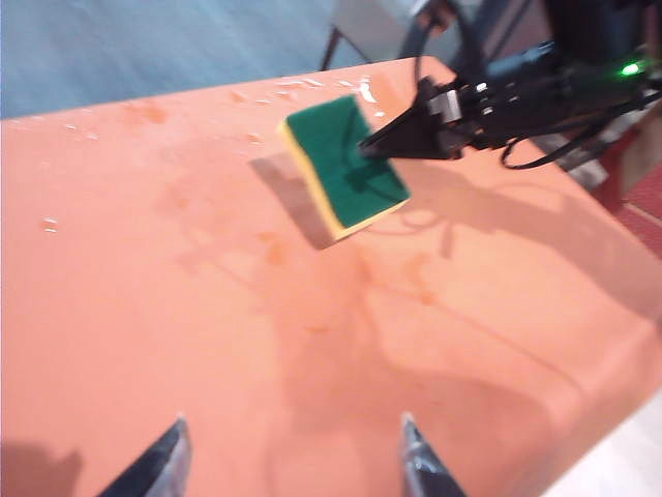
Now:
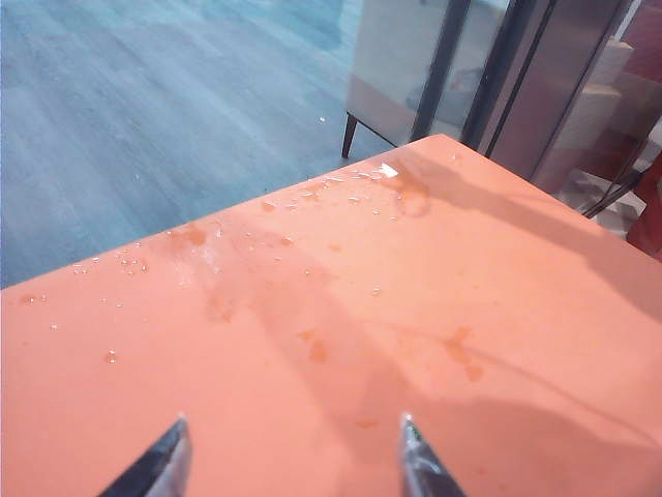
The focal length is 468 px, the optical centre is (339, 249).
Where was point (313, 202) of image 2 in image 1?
[287, 102]
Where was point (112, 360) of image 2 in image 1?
[51, 230]
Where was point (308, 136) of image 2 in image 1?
[286, 42]
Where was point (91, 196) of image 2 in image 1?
[39, 66]
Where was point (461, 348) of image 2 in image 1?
[418, 271]
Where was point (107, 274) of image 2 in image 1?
[50, 138]
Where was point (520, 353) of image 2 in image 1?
[473, 284]
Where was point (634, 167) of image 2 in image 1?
[601, 136]
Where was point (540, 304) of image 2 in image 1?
[499, 241]
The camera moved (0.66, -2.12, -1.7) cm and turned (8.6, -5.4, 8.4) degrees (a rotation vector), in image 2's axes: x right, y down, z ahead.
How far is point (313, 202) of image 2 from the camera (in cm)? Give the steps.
Same point in image 1: (287, 102)
Lens distortion: small
With the camera's turn undone = (287, 102) rotated by (-8.6, 5.4, -8.4) degrees = (317, 182)
Shift in y = 182 - 202 = -20 px
Pixels from centre = 182 - 249 = -67 px
Depth = (focal length * move down - pixels from centre * move ahead) / shift = (468 * (-2.12) - (-67) * (-1.7)) / (-20) = (-992.16 - 113.9) / (-20) = -1106.06 / (-20) = 55.3 cm
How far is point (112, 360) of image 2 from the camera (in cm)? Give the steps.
Same point in image 1: (51, 230)
Lens distortion: small
With the camera's turn undone = (51, 230) rotated by (-8.6, 5.4, -8.4) degrees = (111, 337)
Shift in y = 337 - 360 = -23 px
Pixels from centre = 337 - 249 = 88 px
Depth = (focal length * move down - pixels from centre * move ahead) / shift = (468 * (-2.12) - 88 * (-1.7)) / (-23) = (-992.16 - (-149.6)) / (-23) = -842.56 / (-23) = 36.6 cm
